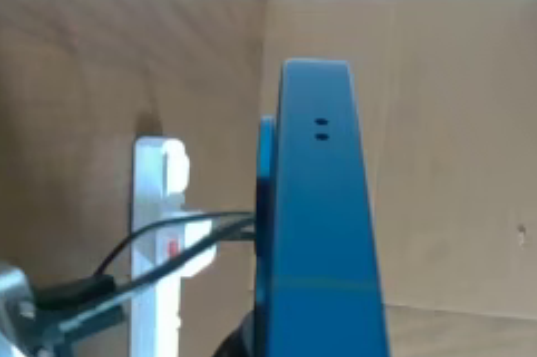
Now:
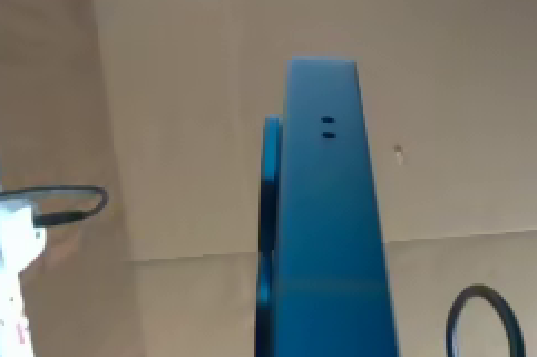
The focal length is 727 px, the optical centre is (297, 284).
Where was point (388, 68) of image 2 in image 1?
[526, 153]
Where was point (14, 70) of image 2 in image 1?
[201, 98]
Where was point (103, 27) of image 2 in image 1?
[268, 74]
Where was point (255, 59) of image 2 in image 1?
[402, 124]
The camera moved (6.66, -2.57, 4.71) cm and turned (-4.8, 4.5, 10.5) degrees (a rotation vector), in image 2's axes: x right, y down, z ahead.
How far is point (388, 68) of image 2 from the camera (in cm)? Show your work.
In image 1: (526, 153)
Lens distortion: small
Without the rotation = (526, 153) rotated by (4.8, -4.5, -10.5) degrees = (436, 58)
Shift in x = 436 − 388 = 48 px
Pixels from centre = 436 − 297 = 139 px
Depth = (focal length × move right − pixels from centre × move ahead) / shift = (727 × 6.66 − 139 × 4.71) / 48 = (4841.82 − 654.69) / 48 = 4187.13 / 48 = 87.2 cm
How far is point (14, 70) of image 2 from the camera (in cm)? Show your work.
In image 1: (201, 98)
Lens distortion: small
Without the rotation = (201, 98) rotated by (4.8, -4.5, -10.5) degrees = (100, 55)
Shift in x = 100 − 14 = 86 px
Pixels from centre = 100 − 297 = -197 px
Depth = (focal length × move right − pixels from centre × move ahead) / shift = (727 × 6.66 − (-197) × 4.71) / 86 = (4841.82 − (-927.87)) / 86 = 5769.69 / 86 = 67.1 cm
